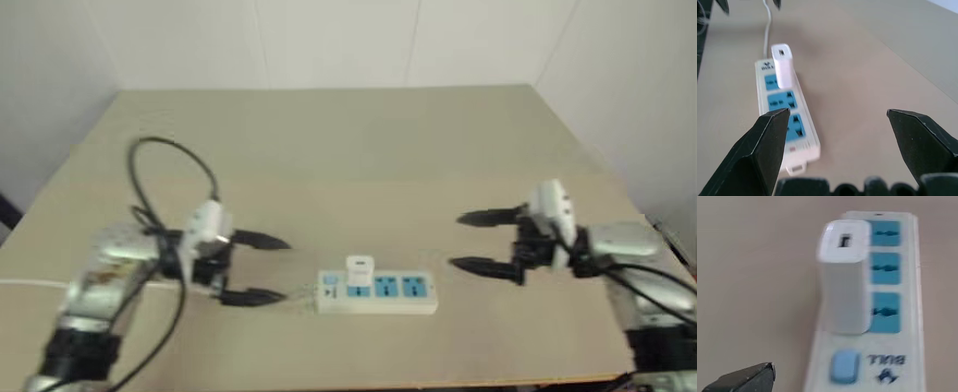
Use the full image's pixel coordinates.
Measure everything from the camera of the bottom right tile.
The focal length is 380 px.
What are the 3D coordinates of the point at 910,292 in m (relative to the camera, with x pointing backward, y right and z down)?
(-0.223, 0.049, 0.000)

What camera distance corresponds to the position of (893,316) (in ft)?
0.69

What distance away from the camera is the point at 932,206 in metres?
0.36

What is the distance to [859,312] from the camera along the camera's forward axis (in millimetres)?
194

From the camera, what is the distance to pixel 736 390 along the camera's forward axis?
7.8cm

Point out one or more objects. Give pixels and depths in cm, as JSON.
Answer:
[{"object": "white charger", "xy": [845, 276], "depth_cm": 18.2}, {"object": "power strip", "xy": [868, 348], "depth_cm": 19.6}]

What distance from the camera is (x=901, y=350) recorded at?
19.2 centimetres

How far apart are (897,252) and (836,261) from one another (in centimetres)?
8.6

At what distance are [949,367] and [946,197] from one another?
211mm

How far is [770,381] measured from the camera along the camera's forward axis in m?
0.10

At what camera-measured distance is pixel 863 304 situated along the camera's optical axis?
0.19 m

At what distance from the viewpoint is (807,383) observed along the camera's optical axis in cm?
18.4

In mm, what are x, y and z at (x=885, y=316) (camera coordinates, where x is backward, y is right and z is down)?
(-212, 32, 13)

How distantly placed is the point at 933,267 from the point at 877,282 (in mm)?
84

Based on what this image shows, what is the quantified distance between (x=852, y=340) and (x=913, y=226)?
0.12m
